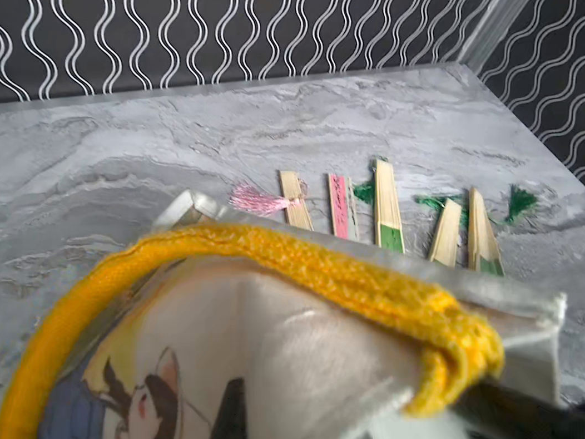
Q1. Could you estimate how far the surface at column 327, row 414 is from the camera? I need it in centimeters.
A1. 8.2 cm

Q2. Looking at this photo, what's the depth of the surface at column 438, row 159? I need it in centimeters.
A2. 57.4 cm

Q3. Which object, the surface at column 392, row 400 or the surface at column 269, row 13, has more distance to the camera?
A3. The surface at column 269, row 13

Q4. Distance of the surface at column 112, row 105 from the lens? I need it in centimeters.
A4. 46.8 cm

Q5. Which would the camera see as farther away: the surface at column 13, row 363 or the surface at column 221, row 159?
A5. The surface at column 221, row 159

